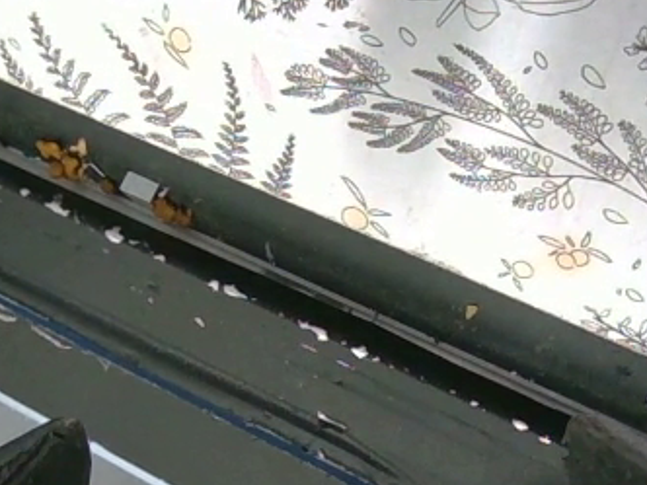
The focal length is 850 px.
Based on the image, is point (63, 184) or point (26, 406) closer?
point (63, 184)

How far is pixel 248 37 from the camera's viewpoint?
0.244m

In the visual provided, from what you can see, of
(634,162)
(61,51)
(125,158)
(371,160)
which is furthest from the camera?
(125,158)

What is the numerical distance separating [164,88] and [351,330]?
0.098 metres

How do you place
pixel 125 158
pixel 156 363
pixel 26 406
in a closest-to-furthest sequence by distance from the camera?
pixel 125 158, pixel 156 363, pixel 26 406

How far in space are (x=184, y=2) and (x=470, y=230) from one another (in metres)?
0.104

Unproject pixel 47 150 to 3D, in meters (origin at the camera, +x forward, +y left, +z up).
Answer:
(0.325, 0.104, 0.034)

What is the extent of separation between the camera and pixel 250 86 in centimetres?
25.1

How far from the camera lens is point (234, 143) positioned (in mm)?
264

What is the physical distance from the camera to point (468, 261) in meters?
0.244

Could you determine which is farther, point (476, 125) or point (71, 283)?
point (71, 283)

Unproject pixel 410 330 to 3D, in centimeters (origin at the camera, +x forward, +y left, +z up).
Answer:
(28.8, -3.0, -3.0)

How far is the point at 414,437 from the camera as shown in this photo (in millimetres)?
286

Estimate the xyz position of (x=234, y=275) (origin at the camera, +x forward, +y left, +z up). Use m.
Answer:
(0.299, 0.031, -0.012)

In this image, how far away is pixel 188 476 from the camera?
1.166ft

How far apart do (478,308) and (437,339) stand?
0.069ft

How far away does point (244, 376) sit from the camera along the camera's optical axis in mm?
314

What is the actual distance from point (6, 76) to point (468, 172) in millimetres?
165

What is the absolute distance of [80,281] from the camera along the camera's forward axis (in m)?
0.330

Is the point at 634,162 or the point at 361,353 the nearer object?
the point at 634,162

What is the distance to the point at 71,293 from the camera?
336mm

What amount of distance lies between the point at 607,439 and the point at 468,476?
165mm

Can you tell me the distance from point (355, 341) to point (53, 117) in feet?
0.462
